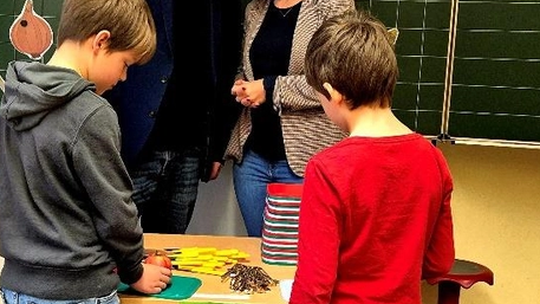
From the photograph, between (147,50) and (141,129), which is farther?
(141,129)

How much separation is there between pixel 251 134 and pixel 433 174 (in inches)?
42.1

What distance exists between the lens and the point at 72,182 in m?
1.51

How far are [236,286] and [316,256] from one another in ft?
1.30

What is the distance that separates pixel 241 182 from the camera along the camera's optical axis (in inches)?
99.3

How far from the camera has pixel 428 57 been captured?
9.44 ft

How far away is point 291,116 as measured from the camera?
7.72 ft

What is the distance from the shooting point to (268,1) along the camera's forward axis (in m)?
2.49

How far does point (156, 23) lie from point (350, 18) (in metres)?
0.88

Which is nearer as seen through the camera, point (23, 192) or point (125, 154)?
point (23, 192)

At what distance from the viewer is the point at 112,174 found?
5.01 ft

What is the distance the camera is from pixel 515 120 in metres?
2.86

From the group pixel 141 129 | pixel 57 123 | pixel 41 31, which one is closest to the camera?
pixel 57 123

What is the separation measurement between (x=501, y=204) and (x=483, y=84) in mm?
654

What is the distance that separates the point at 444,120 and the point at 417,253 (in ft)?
4.77

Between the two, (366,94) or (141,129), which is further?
(141,129)

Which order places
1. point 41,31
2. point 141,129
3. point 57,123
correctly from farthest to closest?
1. point 41,31
2. point 141,129
3. point 57,123

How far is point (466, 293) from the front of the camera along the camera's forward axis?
10.9 ft

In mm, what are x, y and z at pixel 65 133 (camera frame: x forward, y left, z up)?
(1485, 412, 38)

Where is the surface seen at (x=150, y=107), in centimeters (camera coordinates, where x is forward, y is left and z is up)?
(233, 38, 14)

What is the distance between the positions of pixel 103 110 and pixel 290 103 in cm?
88

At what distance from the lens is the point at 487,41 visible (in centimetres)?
284

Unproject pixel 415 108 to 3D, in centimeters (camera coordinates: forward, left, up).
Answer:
(290, -56, 17)
